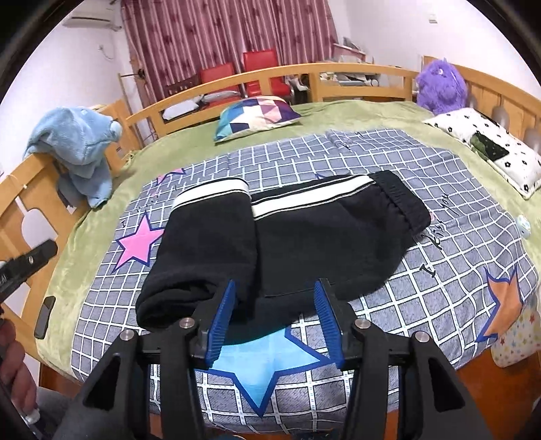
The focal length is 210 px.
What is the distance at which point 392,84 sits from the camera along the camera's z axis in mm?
1126

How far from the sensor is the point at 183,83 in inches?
69.07

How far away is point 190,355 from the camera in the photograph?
61 millimetres

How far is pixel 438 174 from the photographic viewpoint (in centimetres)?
41.0

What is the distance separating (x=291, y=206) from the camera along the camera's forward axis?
378 mm

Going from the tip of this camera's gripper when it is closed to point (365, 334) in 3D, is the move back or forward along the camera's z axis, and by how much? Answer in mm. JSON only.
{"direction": "back", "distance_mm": 61}

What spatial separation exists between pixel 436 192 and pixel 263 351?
1.572 ft

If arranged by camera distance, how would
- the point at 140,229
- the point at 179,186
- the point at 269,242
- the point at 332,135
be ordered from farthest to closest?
the point at 332,135 → the point at 179,186 → the point at 140,229 → the point at 269,242

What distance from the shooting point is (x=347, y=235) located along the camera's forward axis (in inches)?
12.36

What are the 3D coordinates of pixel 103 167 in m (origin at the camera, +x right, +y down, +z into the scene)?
(-0.756, -0.283, 0.663)

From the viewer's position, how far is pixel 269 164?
525 mm

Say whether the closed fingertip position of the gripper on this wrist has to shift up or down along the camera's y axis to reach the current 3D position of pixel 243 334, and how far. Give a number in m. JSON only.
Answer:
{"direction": "down", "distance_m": 0.092}

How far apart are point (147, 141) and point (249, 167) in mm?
2244

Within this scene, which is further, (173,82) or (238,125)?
(173,82)

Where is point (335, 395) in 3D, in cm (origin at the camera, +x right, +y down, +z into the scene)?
(6.8, 18.3, 17.1)

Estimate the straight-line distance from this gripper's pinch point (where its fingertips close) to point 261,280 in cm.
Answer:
15.3

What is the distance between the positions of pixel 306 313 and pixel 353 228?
15.4cm

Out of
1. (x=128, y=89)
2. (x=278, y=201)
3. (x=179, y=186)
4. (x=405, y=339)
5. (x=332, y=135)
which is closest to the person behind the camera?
(x=405, y=339)

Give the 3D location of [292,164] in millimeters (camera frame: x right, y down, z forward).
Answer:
(47, -168, 511)

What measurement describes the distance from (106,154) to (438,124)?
5.581 feet

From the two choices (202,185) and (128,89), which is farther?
(128,89)

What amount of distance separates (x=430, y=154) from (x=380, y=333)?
609 mm

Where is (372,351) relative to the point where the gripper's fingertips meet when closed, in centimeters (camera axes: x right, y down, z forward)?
(3.4, 0.6, -7.0)

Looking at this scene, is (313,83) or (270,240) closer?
(270,240)

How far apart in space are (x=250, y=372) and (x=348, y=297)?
0.157 metres

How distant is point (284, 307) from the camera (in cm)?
24.7

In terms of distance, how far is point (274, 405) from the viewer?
17.3cm
